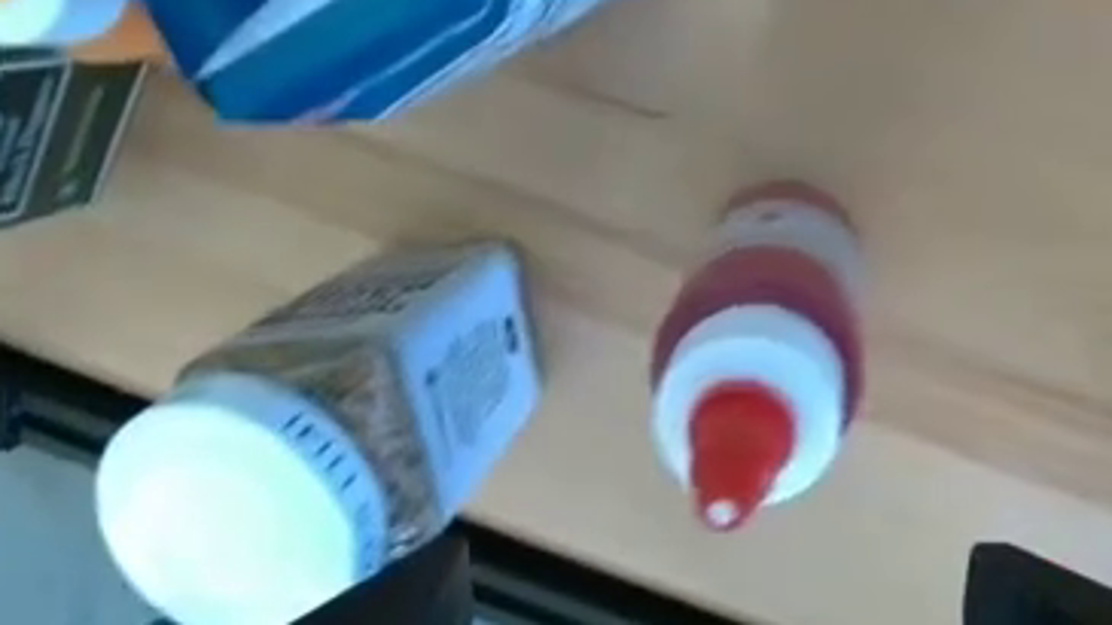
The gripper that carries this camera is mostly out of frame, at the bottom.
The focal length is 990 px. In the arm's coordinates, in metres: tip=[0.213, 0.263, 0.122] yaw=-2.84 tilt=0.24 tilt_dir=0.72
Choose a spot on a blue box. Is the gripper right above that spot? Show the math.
Blue box: at (330, 10)
Where the gripper would land: (755, 480)
Offset right in the image ≈ -0.046 m
Offset up in the image ≈ 0.057 m
Image right, in the arm's axes = (cos(yaw), sin(yaw)) = (cos(-2.84), sin(-2.84)) = (-0.955, -0.297)
Image up, in the arm's axes = (-sin(yaw), cos(yaw)) = (0.297, -0.955)
Move = offset right × image right + offset up × image up = -0.046 × (-0.955, -0.297) + 0.057 × (0.297, -0.955) = (0.061, -0.041) m
New position = tip + move = (0.213, 0.263) + (0.061, -0.041) = (0.274, 0.222) m
Length of the move = √(0.061² + (-0.041)²) = 0.073 m
Lined up (within 0.02 m)? 0.073 ≥ 0.02, so no
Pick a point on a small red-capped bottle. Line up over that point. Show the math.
Small red-capped bottle: at (757, 346)
Where the gripper would land: (755, 480)
Offset right in the image ≈ -0.002 m
Offset up in the image ≈ 0.012 m
Image right, in the arm's axes = (cos(yaw), sin(yaw)) = (cos(-2.84), sin(-2.84)) = (-0.955, -0.297)
Image up, in the arm's axes = (-sin(yaw), cos(yaw)) = (0.297, -0.955)
Move = offset right × image right + offset up × image up = -0.002 × (-0.955, -0.297) + 0.012 × (0.297, -0.955) = (0.005, -0.011) m
New position = tip + move = (0.213, 0.263) + (0.005, -0.011) = (0.218, 0.252) m
Length of the move = √(0.005² + (-0.011)²) = 0.012 m
Already lined up (within 0.02 m)? 0.012 < 0.02, so yes
